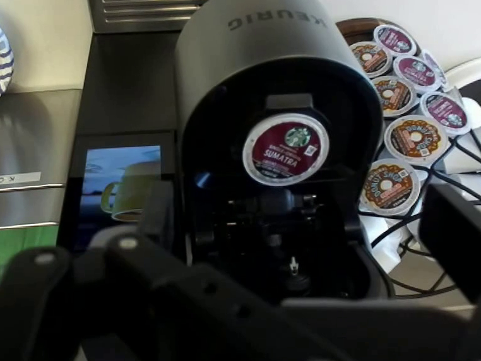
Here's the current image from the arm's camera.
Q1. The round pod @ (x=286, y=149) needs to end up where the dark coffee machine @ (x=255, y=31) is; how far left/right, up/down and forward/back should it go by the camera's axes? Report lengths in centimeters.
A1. left 1.9 / up 6.5 / back 1.1

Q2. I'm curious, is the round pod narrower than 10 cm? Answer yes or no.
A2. yes

